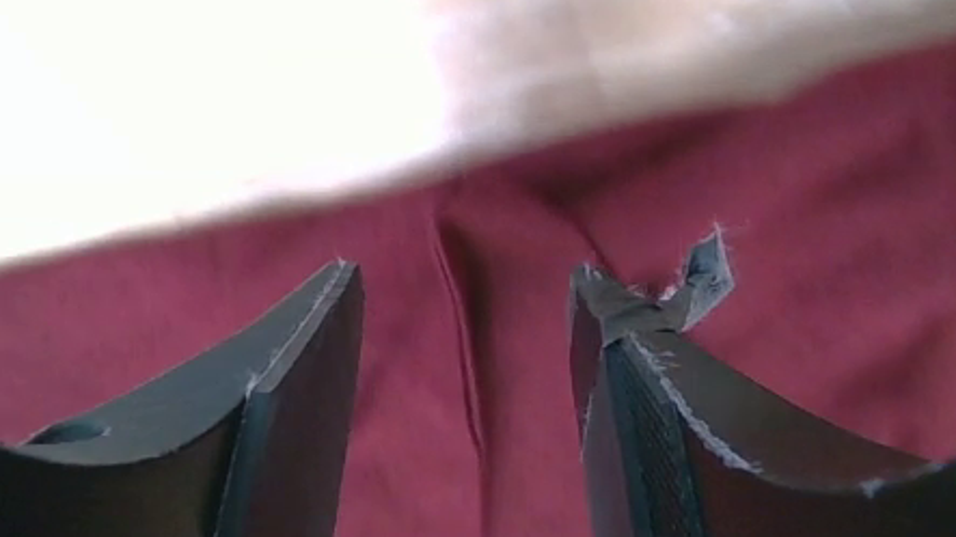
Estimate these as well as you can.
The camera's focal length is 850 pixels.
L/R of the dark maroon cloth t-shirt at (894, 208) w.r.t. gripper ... right
